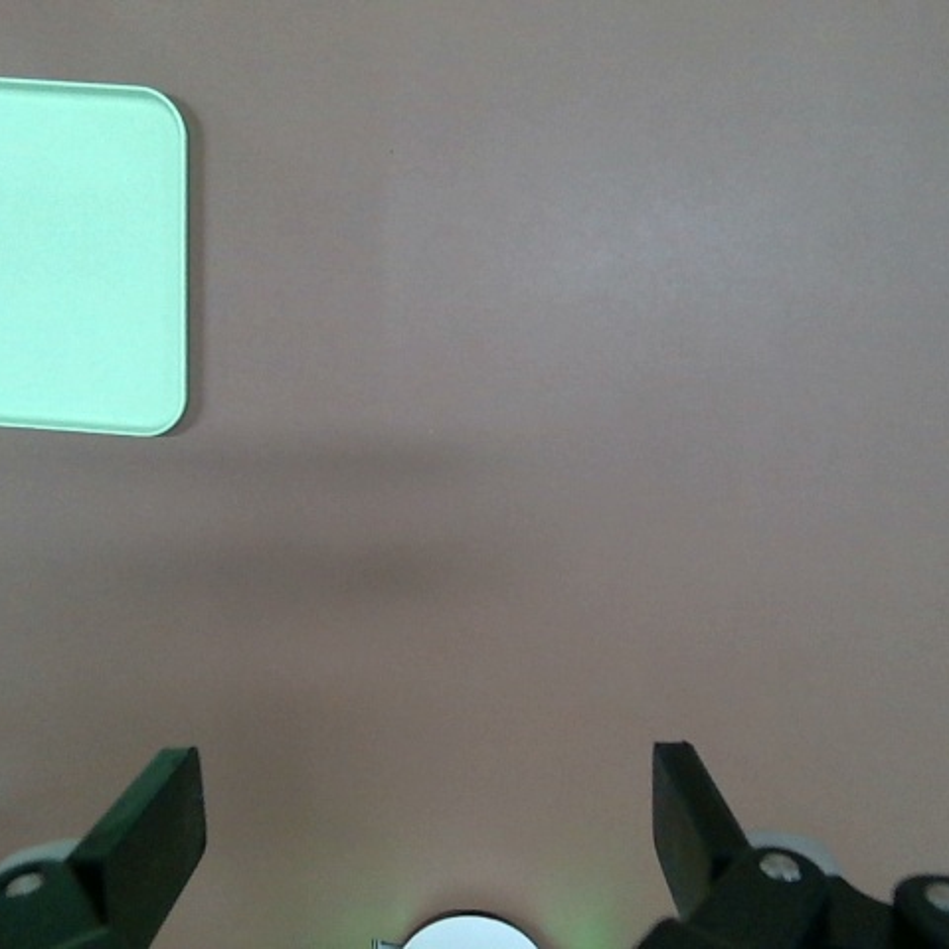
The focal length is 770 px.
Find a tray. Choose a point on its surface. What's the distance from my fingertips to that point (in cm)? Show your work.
Where the fingertips would meet: pixel (429, 756), depth: about 16.4 cm
Tray: pixel (0, 248), depth: about 60.1 cm
Forward = object depth - fingertip depth = 60.1 - 16.4 = 43.7 cm
Right of the fingertips: about -36.9 cm
Down from the fingertips: about -24.2 cm
Distance = sqrt(forward^2 + right^2 + down^2) = sqrt(43.7^2 + (-36.9)^2 + (-24.2)^2) = 62.1 cm
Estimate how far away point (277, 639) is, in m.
0.653
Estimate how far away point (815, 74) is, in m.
0.554
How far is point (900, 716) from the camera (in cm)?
64.1
